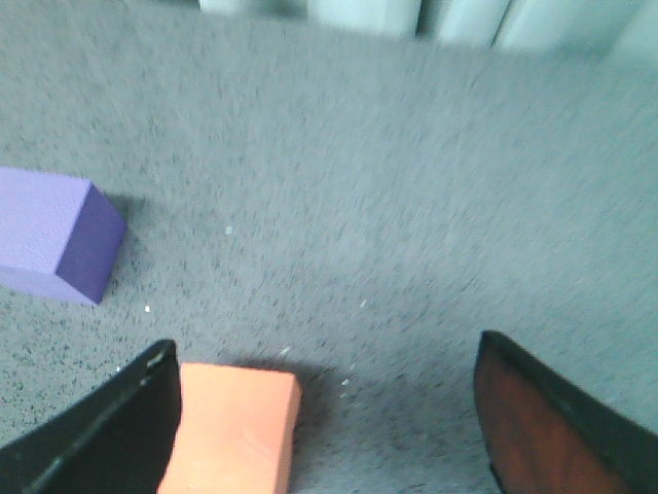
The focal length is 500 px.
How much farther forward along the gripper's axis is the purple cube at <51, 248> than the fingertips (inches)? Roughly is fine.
7 in.
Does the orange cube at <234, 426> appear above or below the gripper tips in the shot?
Below.
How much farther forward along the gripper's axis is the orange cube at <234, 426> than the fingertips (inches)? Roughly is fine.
4 in.
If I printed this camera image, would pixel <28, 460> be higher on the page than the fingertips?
No.
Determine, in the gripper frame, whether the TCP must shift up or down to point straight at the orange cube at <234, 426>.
Down.
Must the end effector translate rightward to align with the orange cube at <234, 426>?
No.
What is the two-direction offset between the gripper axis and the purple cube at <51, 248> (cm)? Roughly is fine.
16 cm to the left; 4 cm down.
